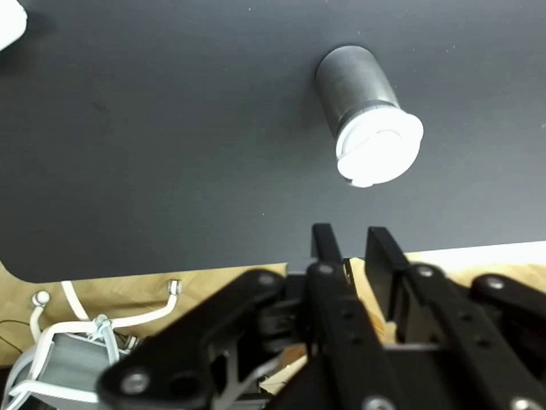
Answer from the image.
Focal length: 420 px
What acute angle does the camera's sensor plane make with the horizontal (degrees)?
35 degrees
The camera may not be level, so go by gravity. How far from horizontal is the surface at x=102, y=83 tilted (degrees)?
0 degrees
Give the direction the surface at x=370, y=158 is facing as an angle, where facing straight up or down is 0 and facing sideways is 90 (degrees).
8 degrees
